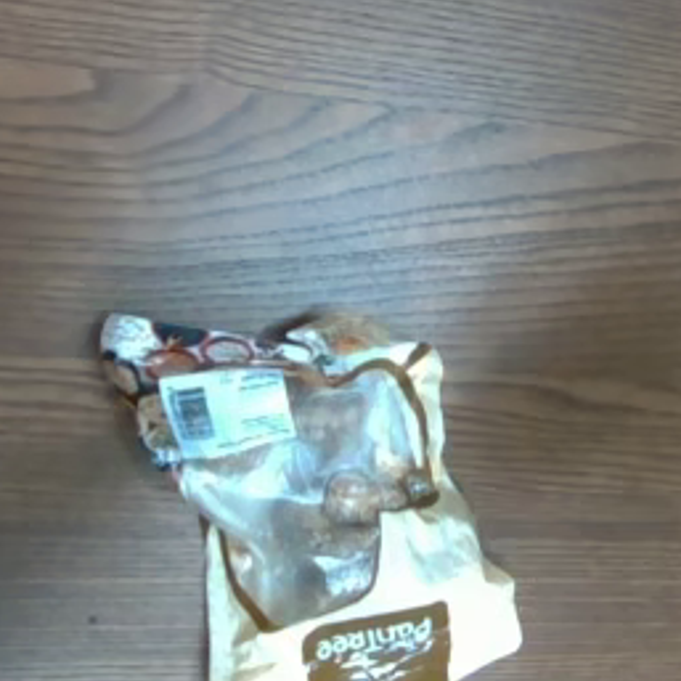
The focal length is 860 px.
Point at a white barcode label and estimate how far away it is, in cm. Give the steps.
Position in the image: (223, 404)
Opposite edges: (169, 420), (287, 403)
Size in pixels = √((287 - 169)² + (420 - 403)²) = 119 px
Real size ≈ 4.8 cm
Depth = focal length × real size / size in pixels = 860 × 4.8 / 119 = 34.7 cm
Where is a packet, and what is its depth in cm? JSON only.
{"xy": [359, 597], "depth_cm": 36.9}
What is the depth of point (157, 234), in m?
0.375
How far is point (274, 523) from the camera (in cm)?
37.0
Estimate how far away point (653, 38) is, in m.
0.424
